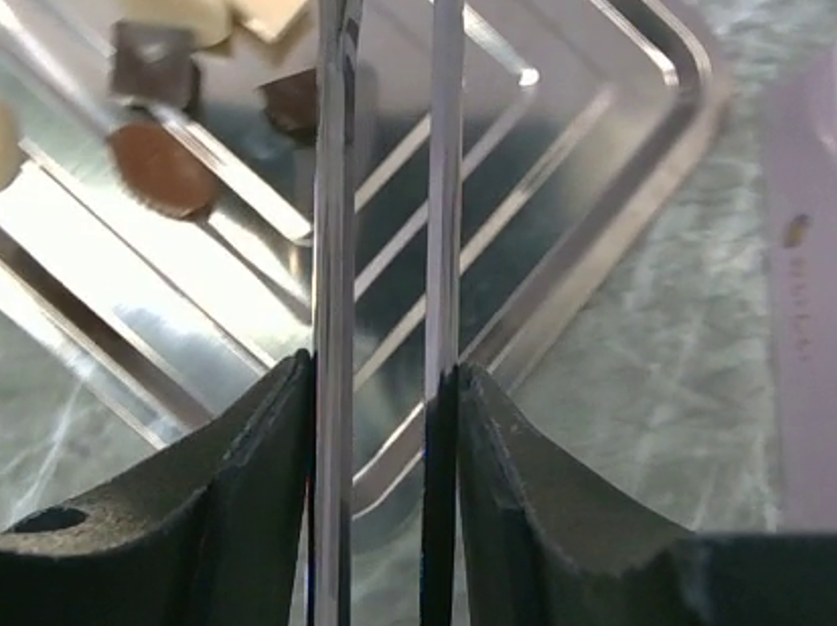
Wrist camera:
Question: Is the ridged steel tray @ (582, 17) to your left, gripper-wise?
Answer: no

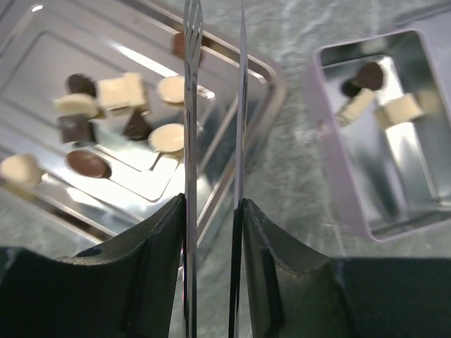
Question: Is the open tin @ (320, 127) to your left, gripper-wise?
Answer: no

